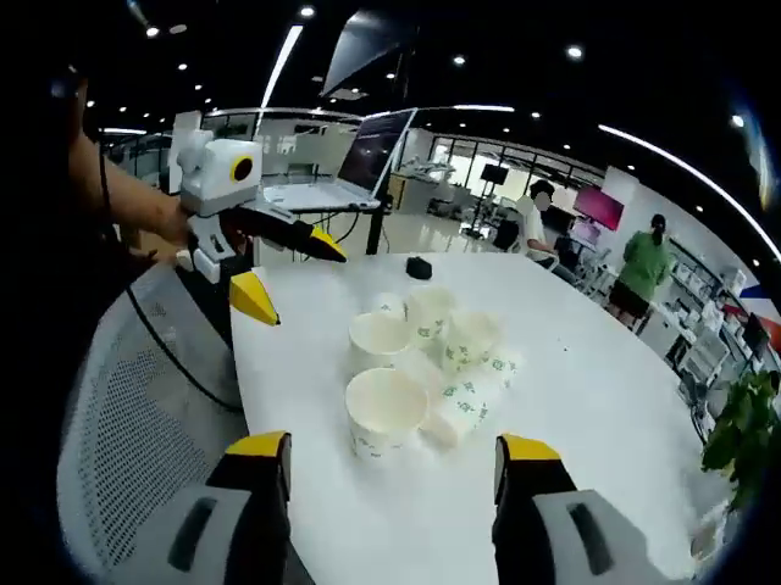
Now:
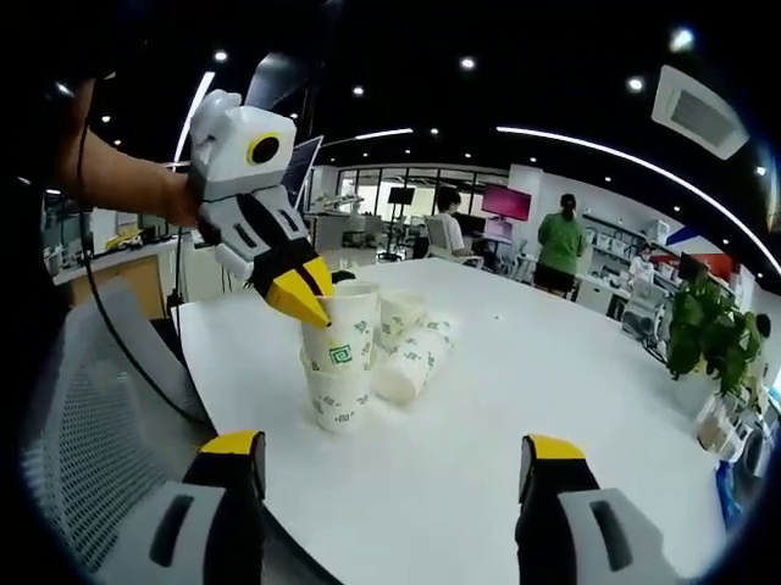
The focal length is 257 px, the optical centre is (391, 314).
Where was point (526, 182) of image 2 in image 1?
[621, 189]
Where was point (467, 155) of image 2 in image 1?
[566, 146]
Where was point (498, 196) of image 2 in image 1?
[591, 198]
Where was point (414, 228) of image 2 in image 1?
[502, 209]
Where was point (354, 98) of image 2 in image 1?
[454, 67]
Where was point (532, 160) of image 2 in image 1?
[630, 167]
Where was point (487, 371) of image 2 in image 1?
[536, 419]
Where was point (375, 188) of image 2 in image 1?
[468, 160]
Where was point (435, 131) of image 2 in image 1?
[536, 115]
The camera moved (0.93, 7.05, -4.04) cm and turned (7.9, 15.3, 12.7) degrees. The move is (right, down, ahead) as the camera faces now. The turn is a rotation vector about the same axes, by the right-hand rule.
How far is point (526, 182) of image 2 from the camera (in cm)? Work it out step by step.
Match in image 1: (621, 189)
Lens distortion: too large to triangulate
Depth by eye: about 412.0 cm
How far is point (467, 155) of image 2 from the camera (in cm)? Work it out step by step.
Match in image 1: (566, 146)
Lens distortion: too large to triangulate
Depth by eye: about 451.0 cm
